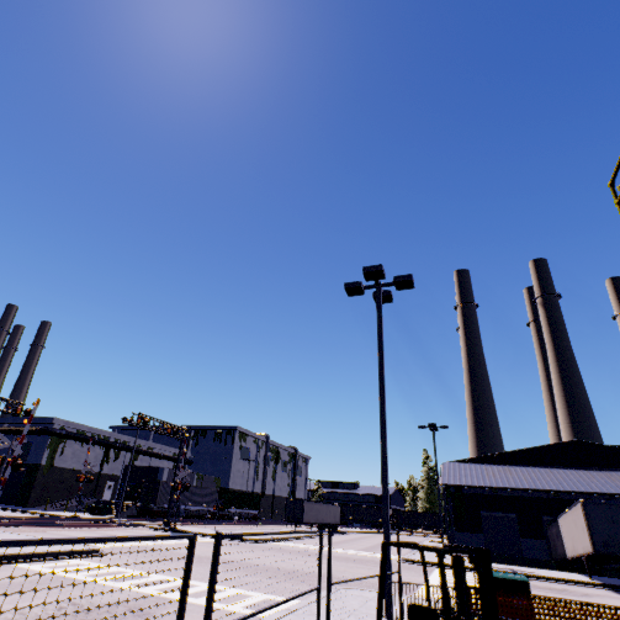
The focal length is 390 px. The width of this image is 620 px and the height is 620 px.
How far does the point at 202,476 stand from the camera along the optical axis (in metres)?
65.7

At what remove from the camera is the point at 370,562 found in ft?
83.9

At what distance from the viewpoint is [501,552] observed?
37.3 m

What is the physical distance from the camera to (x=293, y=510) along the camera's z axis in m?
51.0

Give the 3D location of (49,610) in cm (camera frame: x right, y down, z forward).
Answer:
(-626, 724, 901)

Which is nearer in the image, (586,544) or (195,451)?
(586,544)

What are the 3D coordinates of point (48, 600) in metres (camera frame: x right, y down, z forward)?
(-6.83, 7.60, 9.78)

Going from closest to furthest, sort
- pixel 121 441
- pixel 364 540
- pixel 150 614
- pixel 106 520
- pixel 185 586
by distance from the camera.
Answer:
pixel 185 586
pixel 150 614
pixel 106 520
pixel 364 540
pixel 121 441

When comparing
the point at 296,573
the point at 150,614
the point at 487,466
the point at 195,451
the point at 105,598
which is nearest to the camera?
the point at 150,614

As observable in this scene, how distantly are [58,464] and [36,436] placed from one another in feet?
15.6

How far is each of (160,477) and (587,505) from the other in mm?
51762

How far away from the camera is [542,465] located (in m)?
39.2

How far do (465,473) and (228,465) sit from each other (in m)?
46.1

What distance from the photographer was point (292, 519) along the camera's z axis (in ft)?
166

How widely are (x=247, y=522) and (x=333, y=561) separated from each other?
41.1 meters

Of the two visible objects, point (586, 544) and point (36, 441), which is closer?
point (586, 544)

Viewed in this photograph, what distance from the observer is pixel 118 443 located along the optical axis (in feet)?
190

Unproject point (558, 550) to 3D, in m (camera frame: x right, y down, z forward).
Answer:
(19.39, 18.98, 32.41)

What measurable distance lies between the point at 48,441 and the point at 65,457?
400 centimetres

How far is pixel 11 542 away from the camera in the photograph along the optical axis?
5.69 feet

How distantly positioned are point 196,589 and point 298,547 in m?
20.5

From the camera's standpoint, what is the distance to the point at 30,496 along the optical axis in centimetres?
4561

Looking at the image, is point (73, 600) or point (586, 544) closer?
point (73, 600)
